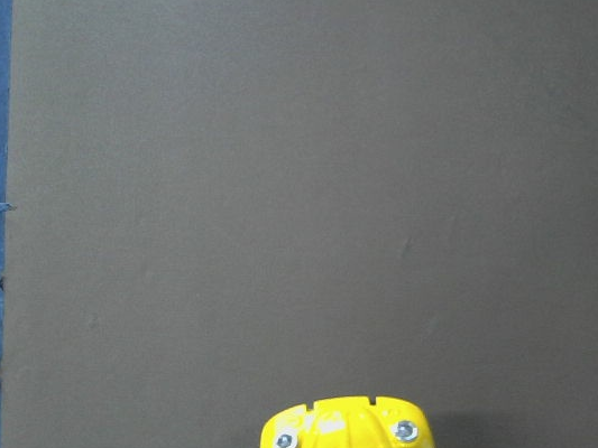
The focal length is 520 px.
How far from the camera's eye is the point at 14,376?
0.208 m

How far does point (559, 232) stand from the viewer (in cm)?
19.7

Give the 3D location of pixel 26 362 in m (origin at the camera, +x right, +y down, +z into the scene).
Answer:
(-0.107, 0.055, 0.208)

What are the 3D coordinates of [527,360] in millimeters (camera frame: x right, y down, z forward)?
(86, 51, 193)

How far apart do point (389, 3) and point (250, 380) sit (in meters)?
0.160

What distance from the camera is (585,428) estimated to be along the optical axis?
189 millimetres

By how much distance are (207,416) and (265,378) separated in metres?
0.027

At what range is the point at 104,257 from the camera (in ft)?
0.690

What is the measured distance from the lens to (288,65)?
0.212 m

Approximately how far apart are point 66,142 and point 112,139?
1.9 centimetres

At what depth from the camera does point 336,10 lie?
0.213 meters

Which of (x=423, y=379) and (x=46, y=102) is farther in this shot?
(x=46, y=102)

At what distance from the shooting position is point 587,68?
7.95 inches

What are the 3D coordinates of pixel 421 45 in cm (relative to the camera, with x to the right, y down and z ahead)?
(4.9, -7.2, 20.8)

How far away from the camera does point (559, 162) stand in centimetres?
19.9

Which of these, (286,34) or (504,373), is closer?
(504,373)

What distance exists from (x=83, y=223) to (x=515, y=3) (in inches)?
7.67

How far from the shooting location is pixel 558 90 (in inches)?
7.95

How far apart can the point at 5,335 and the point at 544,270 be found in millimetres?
212

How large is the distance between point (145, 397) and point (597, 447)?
17.0 cm
